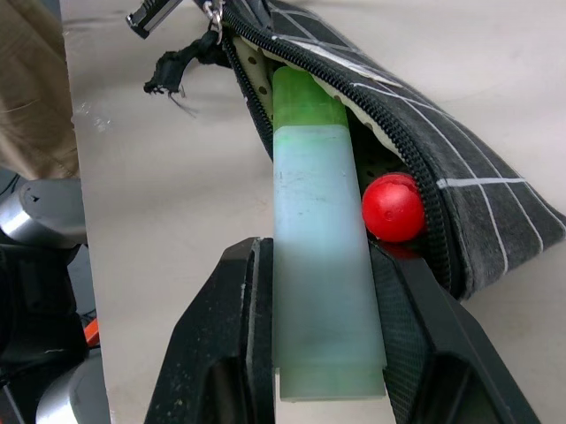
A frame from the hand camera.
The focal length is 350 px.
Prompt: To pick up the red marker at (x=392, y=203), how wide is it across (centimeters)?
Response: 1.7 cm

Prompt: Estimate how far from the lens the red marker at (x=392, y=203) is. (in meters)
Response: 0.090 m

